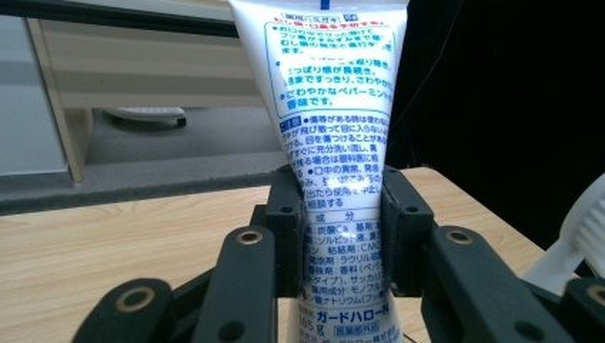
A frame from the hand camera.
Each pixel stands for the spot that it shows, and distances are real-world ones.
Point [180, 223] and point [286, 20] sit about 30.5 cm from each other.
Measured from the camera, point [181, 67] is 116.2 cm away.
Measured from the camera, point [106, 270] is 28.2 cm away.
Between point [395, 133] and point [121, 49], the lens is nearest to point [121, 49].
The direct distance between point [395, 133] and point [106, 280] works out to 124.9 cm.
The distance between the lens and point [286, 20] is 9.1 cm.
As the crow flies, point [181, 67] to point [121, 49] is 19.9 cm.
